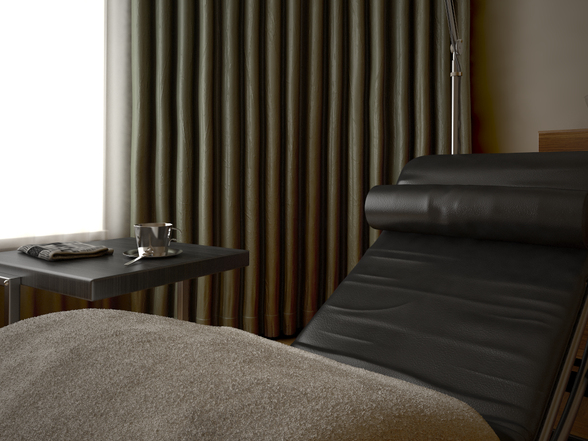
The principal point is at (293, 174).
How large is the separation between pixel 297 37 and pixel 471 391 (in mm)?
1685

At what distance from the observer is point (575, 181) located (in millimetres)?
1230

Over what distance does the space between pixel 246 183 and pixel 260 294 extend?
0.51 meters

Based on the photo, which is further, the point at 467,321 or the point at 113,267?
the point at 113,267

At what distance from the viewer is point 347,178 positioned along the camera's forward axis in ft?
7.67

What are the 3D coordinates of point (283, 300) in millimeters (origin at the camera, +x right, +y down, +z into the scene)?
(-48, 563, 2281)

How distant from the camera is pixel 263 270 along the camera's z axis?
2.29 metres

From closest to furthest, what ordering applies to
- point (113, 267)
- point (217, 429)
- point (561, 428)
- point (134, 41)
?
point (217, 429) → point (561, 428) → point (113, 267) → point (134, 41)

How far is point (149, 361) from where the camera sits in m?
0.58

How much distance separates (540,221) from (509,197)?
91mm

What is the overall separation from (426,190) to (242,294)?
1185 mm

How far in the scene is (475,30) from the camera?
8.08 ft

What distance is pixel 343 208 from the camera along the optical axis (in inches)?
93.4

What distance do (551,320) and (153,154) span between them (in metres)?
1.75

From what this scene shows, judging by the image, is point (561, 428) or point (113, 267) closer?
point (561, 428)

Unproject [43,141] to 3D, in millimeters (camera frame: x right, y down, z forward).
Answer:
(-1002, -133, 2028)

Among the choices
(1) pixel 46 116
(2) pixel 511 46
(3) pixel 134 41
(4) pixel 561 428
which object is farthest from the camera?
(2) pixel 511 46

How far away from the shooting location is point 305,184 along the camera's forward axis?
2.31m

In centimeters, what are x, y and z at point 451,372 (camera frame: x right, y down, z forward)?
(30, 38, 98)

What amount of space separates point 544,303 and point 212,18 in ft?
5.66

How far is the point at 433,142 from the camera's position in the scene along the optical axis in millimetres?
2297

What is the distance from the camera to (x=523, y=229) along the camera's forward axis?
115 cm

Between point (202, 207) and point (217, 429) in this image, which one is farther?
point (202, 207)
